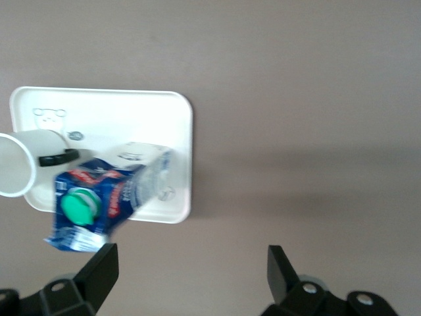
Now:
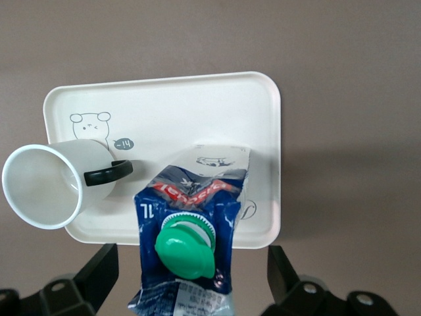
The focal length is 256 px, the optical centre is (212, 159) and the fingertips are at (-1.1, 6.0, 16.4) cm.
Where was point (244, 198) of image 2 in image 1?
[148, 184]
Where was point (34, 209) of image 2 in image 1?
[1, 181]
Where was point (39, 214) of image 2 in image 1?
[2, 185]
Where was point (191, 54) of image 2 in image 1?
[129, 72]
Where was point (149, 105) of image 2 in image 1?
[96, 107]
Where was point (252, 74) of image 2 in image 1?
[171, 93]
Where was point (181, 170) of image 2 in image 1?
[102, 161]
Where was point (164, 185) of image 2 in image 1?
[78, 171]
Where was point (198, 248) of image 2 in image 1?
[82, 208]
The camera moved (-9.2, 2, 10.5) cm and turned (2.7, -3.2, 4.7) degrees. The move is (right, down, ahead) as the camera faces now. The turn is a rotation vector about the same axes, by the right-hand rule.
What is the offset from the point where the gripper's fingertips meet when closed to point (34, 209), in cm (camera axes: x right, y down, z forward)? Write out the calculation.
In image 1: (1, 181)
Lens distortion: small, but the parallax is too slight for a reliable depth
Depth by eye ≈ 29.8 cm
Right of the camera ≈ -21.0 cm
Down from the camera ≈ 6.0 cm
From the fingertips = (right, down, depth) - fingertips = (-21.0, 6.0, 29.8) - (-1.1, 6.0, 16.4) = (-19.9, 0.0, 13.4) cm
If I closed now, would that point be between the fingertips? no
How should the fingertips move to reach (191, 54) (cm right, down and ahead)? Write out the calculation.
In image 1: (129, 72)
Lens distortion: small
Corrected for the turn = (129, 72) rotated by (-2.7, 3.2, -4.7) degrees = (139, 93)
Parallax in x = 139 - 191 = -52 px
Pixels from centre = 139 - 212 = -73 px
Depth = (focal length * move right - pixels from centre * move ahead) / parallax = (256 * (-9.2) - (-73) * 10.5) / (-52) = (-2355.2 - (-766.5)) / (-52) = -1588.7 / (-52) = 30.6 cm
Right of the camera = (x - centre x) * depth / focal length = (191 - 212) * 30.6 / 256 = -2.5 cm
Down from the camera = (y - centre y) * depth / focal length = (54 - 159) * 30.6 / 256 = -12.6 cm
From the fingertips = (right, down, depth) - fingertips = (-2.5, -12.6, 30.6) - (-1.1, 6.0, 16.4) = (-1.4, -18.6, 14.2) cm
If I closed now, would that point be between the fingertips? no
